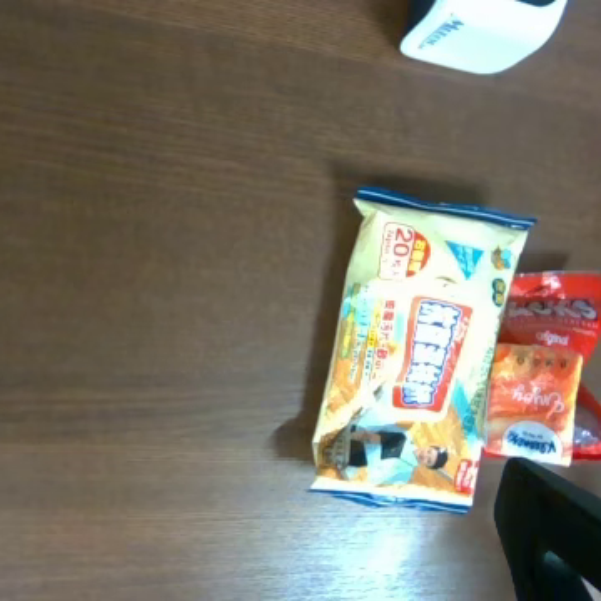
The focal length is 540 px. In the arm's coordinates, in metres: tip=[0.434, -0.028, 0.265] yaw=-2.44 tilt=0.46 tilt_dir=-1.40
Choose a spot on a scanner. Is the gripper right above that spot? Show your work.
Scanner: pixel (481, 25)
Where the gripper would land: (133, 324)
Error right in the image ≈ 0.217 m
Error up in the image ≈ 0.198 m
Image right, in the arm's axes = (cos(yaw), sin(yaw)) = (cos(-2.44), sin(-2.44)) = (-0.764, -0.645)
Image up, in the arm's axes = (-sin(yaw), cos(yaw)) = (0.645, -0.764)
Move = error right × image right + error up × image up = 0.217 × (-0.764, -0.645) + 0.198 × (0.645, -0.764) = (-0.038, -0.291) m
New position = tip + move = (0.434, -0.028) + (-0.038, -0.291) = (0.396, -0.319) m
Length of the move = √((-0.038)² + (-0.291)²) = 0.293 m
Lined up (within 0.02 m)? 0.293 ≥ 0.02, so no
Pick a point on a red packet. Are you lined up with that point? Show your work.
Red packet: pixel (566, 308)
Where the gripper would land: (133, 324)
Error right in the image ≈ 0.328 m
Error up in the image ≈ 0.011 m
Image right, in the arm's axes = (cos(yaw), sin(yaw)) = (cos(-2.44), sin(-2.44)) = (-0.764, -0.645)
Image up, in the arm's axes = (-sin(yaw), cos(yaw)) = (0.645, -0.764)
Move = error right × image right + error up × image up = 0.328 × (-0.764, -0.645) + 0.011 × (0.645, -0.764) = (-0.243, -0.220) m
New position = tip + move = (0.434, -0.028) + (-0.243, -0.220) = (0.191, -0.248) m
Length of the move = √((-0.243)² + (-0.220)²) = 0.328 m
Lined up (within 0.02 m)? 0.328 ≥ 0.02, so no
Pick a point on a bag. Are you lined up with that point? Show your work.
Bag: pixel (414, 349)
Where the gripper would land: (133, 324)
Error right in the image ≈ 0.197 m
Error up in the image ≈ -0.018 m
Image right, in the arm's axes = (cos(yaw), sin(yaw)) = (cos(-2.44), sin(-2.44)) = (-0.764, -0.645)
Image up, in the arm's axes = (-sin(yaw), cos(yaw)) = (0.645, -0.764)
Move = error right × image right + error up × image up = 0.197 × (-0.764, -0.645) + (-0.018) × (0.645, -0.764) = (-0.162, -0.113) m
New position = tip + move = (0.434, -0.028) + (-0.162, -0.113) = (0.272, -0.141) m
Length of the move = √((-0.162)² + (-0.113)²) = 0.198 m
Lined up (within 0.02 m)? 0.198 ≥ 0.02, so no
